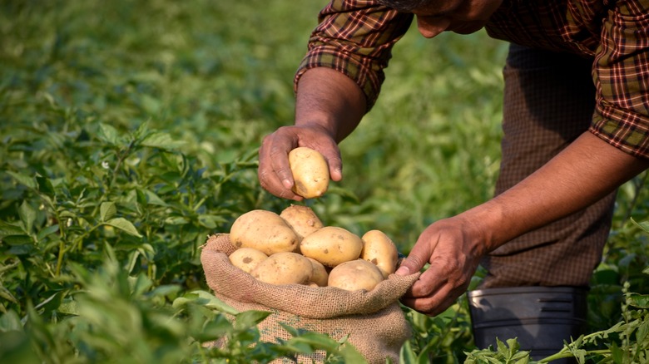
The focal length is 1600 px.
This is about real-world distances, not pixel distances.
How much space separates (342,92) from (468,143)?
5.01 meters

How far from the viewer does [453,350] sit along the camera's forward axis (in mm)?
5656

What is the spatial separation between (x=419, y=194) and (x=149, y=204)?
4.59 meters

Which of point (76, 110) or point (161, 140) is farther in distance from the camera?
point (76, 110)

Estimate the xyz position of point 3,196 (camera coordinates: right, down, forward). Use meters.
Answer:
(-1.19, 0.05, 5.94)

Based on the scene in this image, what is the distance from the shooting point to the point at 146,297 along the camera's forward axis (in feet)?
9.85

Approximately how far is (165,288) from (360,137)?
8.82 metres

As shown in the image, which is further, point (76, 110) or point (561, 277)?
point (76, 110)

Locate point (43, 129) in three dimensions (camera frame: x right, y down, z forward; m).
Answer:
(-1.23, -0.23, 6.99)

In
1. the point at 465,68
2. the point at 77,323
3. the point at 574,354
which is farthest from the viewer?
the point at 465,68

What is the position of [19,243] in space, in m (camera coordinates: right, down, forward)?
(-0.94, 0.19, 4.91)

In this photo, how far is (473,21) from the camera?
470 centimetres

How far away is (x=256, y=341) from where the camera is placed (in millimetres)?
3592

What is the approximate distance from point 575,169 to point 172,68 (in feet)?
26.1

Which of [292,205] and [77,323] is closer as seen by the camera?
[77,323]

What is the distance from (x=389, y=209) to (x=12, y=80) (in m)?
2.47

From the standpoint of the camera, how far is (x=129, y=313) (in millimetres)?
2498

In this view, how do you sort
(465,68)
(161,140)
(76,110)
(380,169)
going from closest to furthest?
(161,140), (76,110), (380,169), (465,68)

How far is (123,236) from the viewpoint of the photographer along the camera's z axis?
536 cm

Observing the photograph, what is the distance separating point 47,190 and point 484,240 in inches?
53.1

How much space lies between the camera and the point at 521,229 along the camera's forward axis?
473 cm

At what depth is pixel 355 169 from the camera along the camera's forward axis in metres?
11.4

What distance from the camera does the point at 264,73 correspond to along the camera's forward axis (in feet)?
46.3
